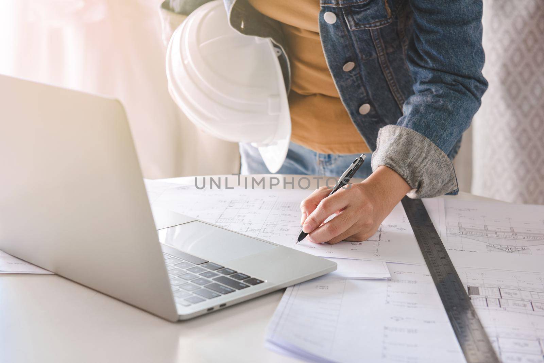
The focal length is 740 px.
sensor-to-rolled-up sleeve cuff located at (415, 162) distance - 971 millimeters
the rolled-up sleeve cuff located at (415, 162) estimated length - 130 millimeters
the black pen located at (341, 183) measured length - 141 millimeters
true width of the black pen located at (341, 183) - 9 millimeters
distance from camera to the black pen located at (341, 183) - 962 millimeters
